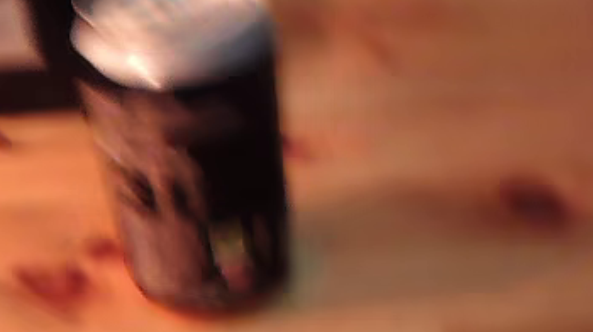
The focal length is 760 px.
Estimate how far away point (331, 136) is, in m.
0.375
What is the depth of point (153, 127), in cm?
22.9
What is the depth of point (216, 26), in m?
0.220
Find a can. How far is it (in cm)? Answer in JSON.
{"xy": [171, 29], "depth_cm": 22.0}
